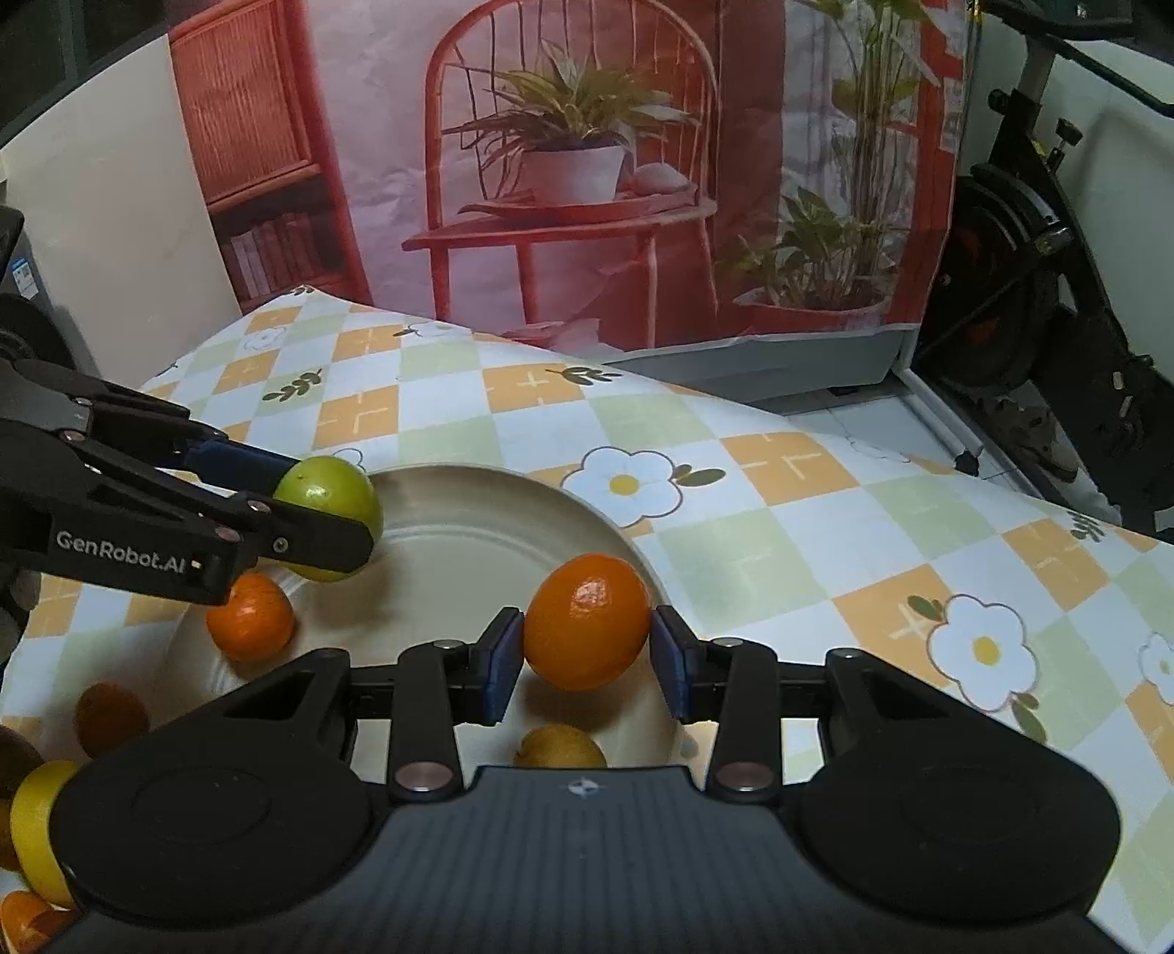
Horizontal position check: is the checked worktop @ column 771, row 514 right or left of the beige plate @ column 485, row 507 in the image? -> right
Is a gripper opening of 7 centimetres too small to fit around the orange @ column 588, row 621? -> no
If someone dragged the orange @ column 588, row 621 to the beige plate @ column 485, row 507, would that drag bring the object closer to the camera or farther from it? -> farther
